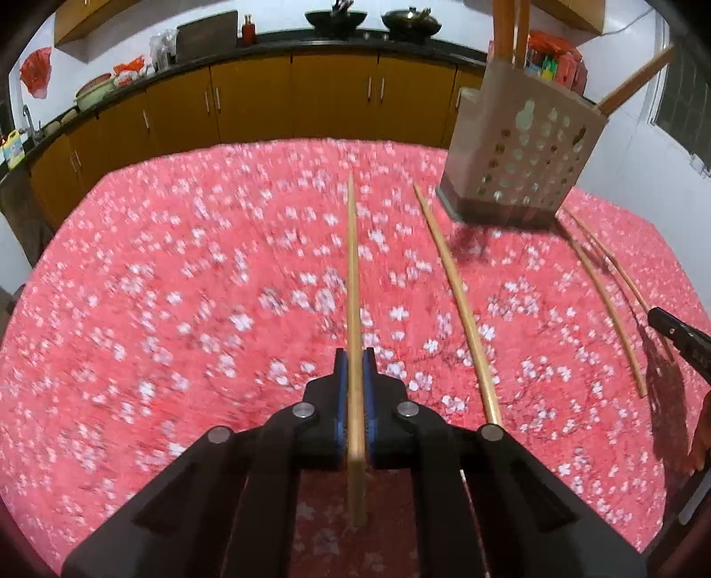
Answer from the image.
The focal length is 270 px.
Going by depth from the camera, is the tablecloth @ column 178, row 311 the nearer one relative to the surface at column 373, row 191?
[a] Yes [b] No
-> a
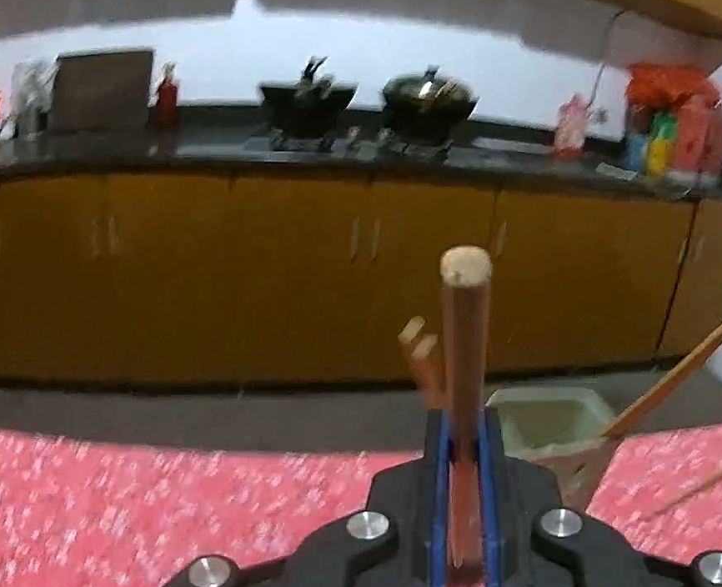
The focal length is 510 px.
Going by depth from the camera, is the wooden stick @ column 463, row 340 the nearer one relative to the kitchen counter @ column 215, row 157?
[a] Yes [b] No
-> a
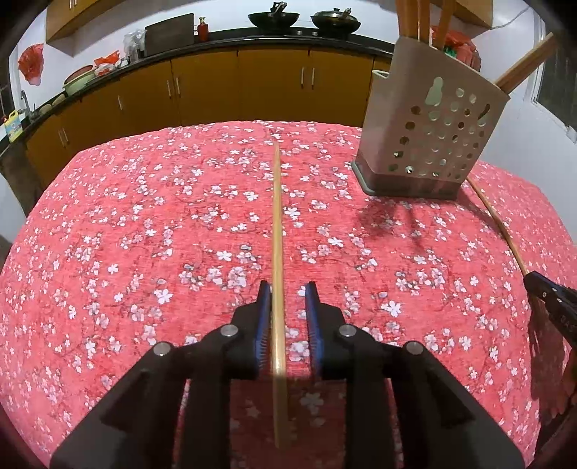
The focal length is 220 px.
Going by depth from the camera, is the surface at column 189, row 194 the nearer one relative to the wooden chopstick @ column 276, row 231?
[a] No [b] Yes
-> a
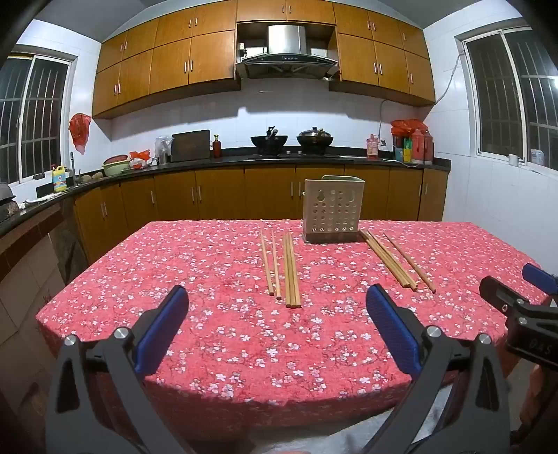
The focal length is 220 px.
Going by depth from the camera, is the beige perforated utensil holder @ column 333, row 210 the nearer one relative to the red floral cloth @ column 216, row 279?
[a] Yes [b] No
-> b
